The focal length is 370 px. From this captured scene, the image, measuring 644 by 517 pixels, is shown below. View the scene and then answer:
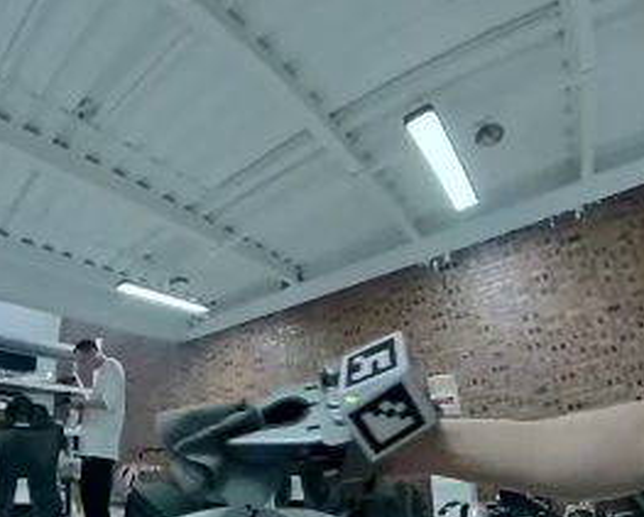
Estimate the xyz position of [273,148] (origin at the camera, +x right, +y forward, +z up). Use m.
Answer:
(-0.354, 2.771, 0.837)

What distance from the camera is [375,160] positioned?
2.975 m

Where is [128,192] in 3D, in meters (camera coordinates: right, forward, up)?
(-1.514, 2.709, 0.569)

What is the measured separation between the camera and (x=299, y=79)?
90.10 inches

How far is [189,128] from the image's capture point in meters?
2.469

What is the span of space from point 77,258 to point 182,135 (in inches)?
82.67

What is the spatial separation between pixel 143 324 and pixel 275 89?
11.973 feet

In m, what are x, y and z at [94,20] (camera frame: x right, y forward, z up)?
(-1.163, 1.653, 1.349)

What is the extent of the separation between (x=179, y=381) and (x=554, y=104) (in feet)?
16.994

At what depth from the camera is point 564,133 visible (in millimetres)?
2906

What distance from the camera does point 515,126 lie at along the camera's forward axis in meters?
2.829

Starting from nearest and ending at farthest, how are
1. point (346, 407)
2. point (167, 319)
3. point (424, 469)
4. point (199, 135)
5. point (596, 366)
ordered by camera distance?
point (346, 407) < point (424, 469) < point (199, 135) < point (596, 366) < point (167, 319)

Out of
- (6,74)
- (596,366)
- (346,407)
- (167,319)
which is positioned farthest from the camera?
(167,319)

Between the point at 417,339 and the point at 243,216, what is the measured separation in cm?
212.1

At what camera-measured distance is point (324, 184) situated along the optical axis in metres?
3.193

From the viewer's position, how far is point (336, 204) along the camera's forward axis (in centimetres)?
345.8

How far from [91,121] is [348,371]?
267.6 centimetres

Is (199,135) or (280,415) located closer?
(280,415)

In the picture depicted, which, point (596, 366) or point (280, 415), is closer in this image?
point (280, 415)

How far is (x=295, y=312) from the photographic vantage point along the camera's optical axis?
439.9 cm

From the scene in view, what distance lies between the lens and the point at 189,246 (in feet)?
12.053

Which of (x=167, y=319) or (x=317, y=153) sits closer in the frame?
(x=317, y=153)

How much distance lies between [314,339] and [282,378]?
600mm
